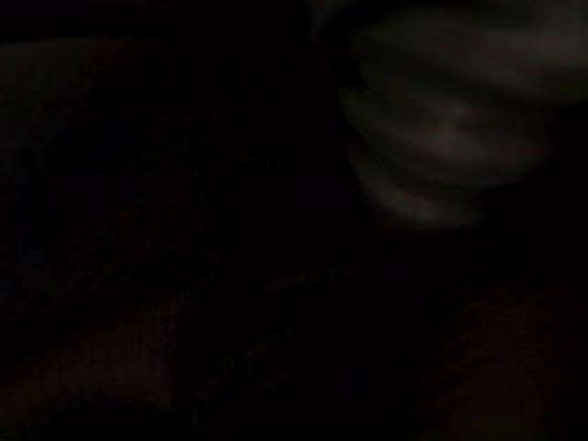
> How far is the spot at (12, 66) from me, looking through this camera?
2.6 in.
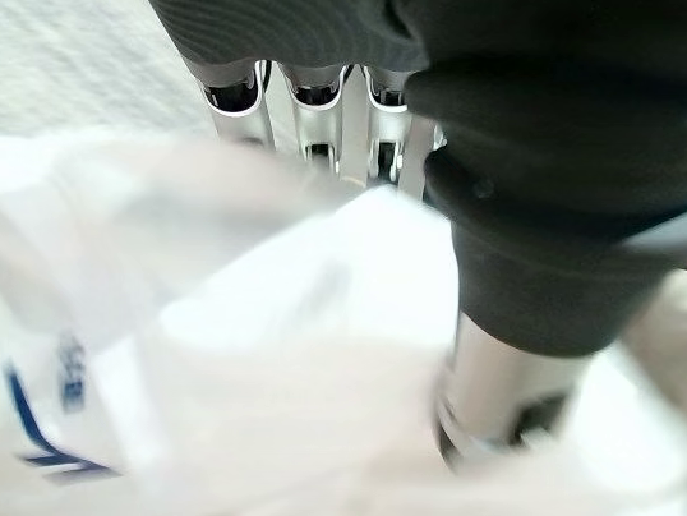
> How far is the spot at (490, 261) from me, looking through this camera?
2.4 in.
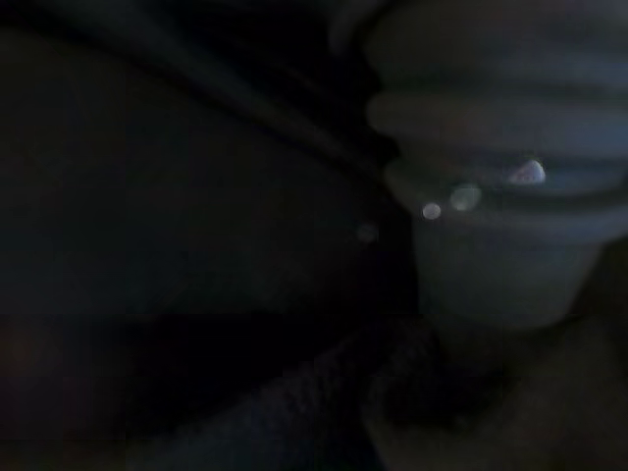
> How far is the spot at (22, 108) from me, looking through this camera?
2.8 in.
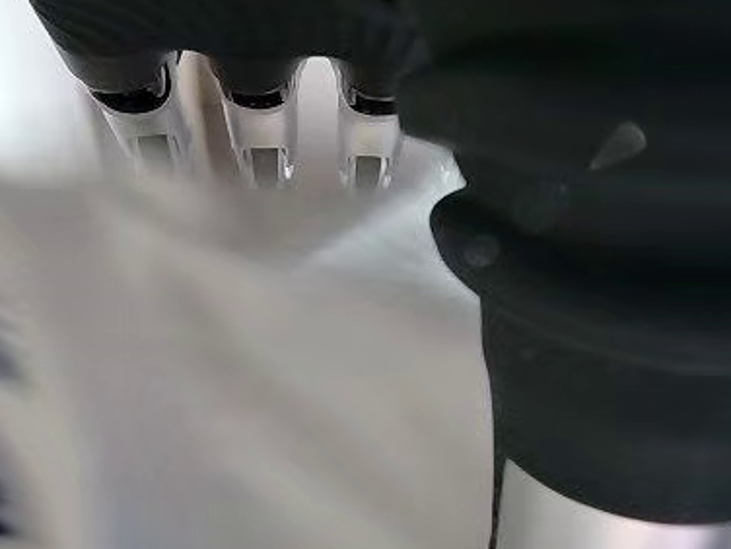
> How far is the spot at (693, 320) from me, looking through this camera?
2.5 in.
